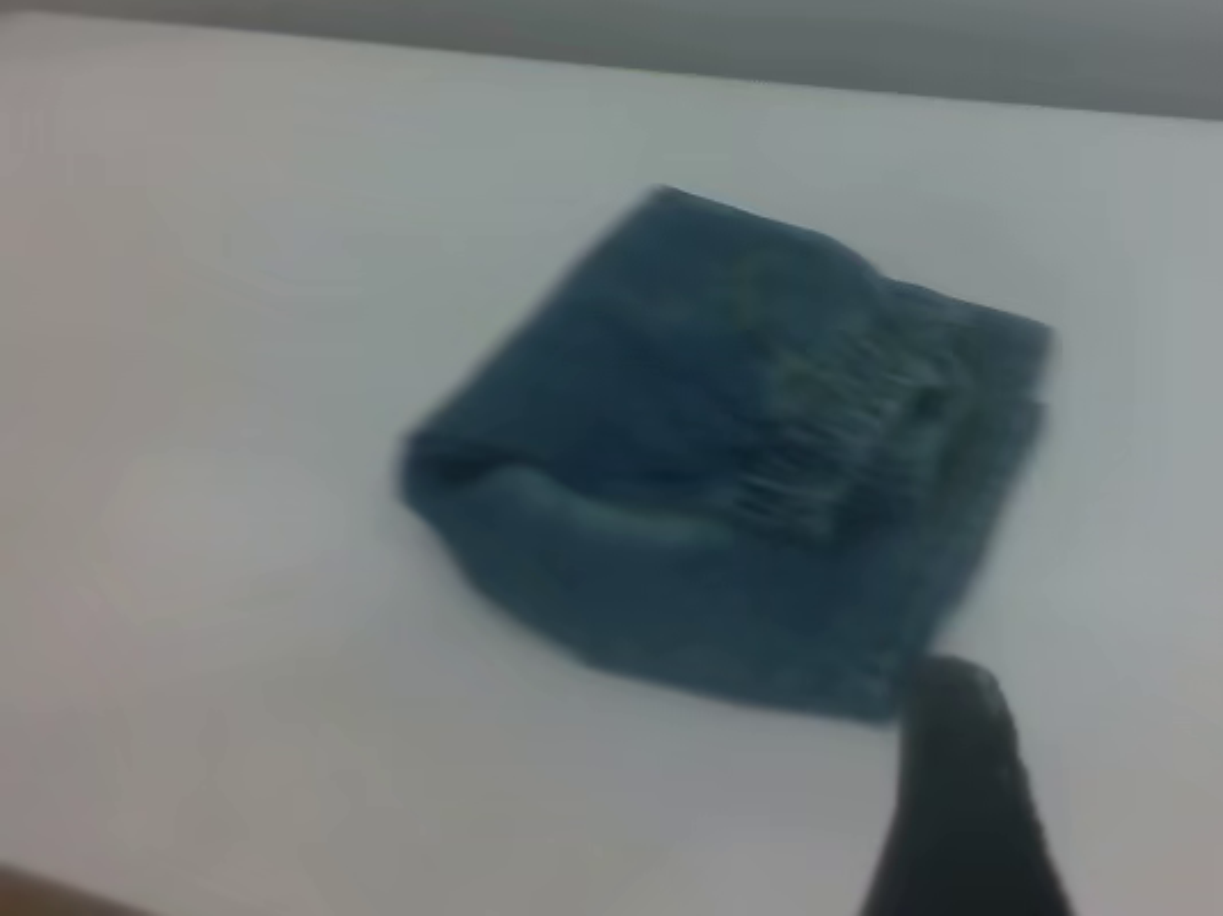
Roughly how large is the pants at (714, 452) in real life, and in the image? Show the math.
Real size ~ 24.9 cm
Edges: (489, 360), (978, 561)
Size in the image = sqrt((978 - 489)**2 + (561 - 360)**2) = 529 px
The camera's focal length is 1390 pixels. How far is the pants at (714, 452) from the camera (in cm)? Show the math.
Distance = focal length * real size / size in the image = 1390 * 24.9 / 529 = 65.4 cm
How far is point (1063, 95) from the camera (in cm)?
87.9
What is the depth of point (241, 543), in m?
0.666
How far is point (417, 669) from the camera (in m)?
0.607
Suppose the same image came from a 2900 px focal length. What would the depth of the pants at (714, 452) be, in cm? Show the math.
Distance = focal length * real size / size in the image = 2900 * 24.9 / 529 = 136.5 cm
